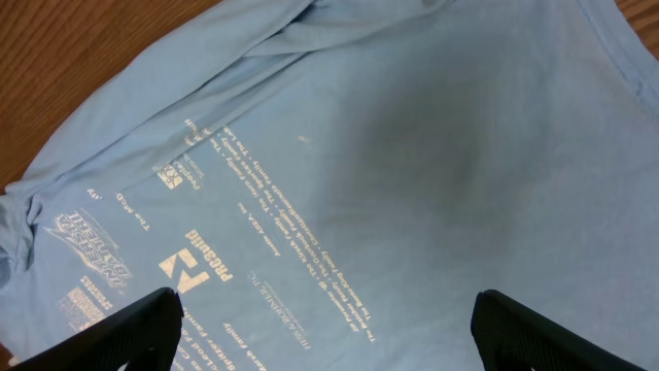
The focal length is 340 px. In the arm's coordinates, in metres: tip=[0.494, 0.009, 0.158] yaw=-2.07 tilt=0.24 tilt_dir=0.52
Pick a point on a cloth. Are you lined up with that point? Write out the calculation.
Cloth: pixel (346, 161)
Spot straight below the gripper: (373, 167)
Offset right in the image ≈ -0.020 m
Offset up in the image ≈ 0.004 m
Image right, in the arm's axes = (cos(yaw), sin(yaw)) = (cos(-2.07), sin(-2.07)) = (-0.479, -0.878)
Image up, in the arm's axes = (-sin(yaw), cos(yaw)) = (0.878, -0.479)
Move = offset right × image right + offset up × image up = -0.020 × (-0.479, -0.878) + 0.004 × (0.878, -0.479) = (0.013, 0.016) m
Target = tip + move = (0.494, 0.009) + (0.013, 0.016) = (0.507, 0.025) m
Distance to move = √(0.013² + 0.016²) = 0.021 m
Lined up (within 0.02 m)? 0.021 ≥ 0.02, so no
